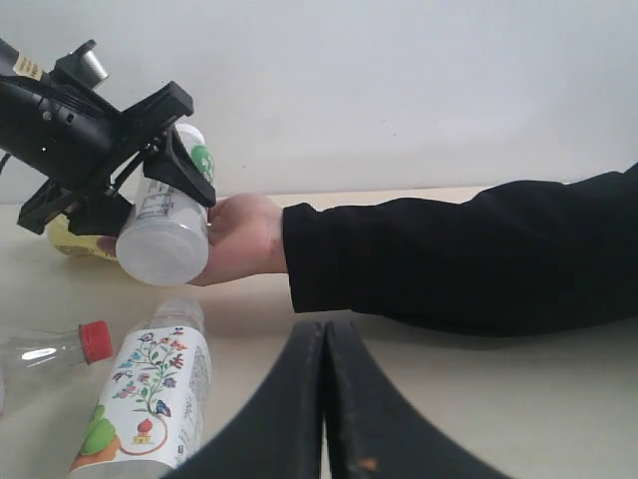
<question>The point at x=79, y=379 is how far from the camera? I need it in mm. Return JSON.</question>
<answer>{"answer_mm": 401}</answer>
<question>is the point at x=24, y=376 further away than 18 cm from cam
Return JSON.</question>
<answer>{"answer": true}</answer>
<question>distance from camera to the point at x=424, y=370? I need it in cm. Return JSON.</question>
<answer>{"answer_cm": 39.2}</answer>
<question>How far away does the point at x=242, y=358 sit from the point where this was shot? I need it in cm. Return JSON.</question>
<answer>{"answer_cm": 41.2}</answer>
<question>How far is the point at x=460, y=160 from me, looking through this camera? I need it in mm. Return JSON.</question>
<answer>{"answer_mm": 688}</answer>
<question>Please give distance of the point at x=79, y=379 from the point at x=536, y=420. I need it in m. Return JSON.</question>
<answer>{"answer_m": 0.350}</answer>
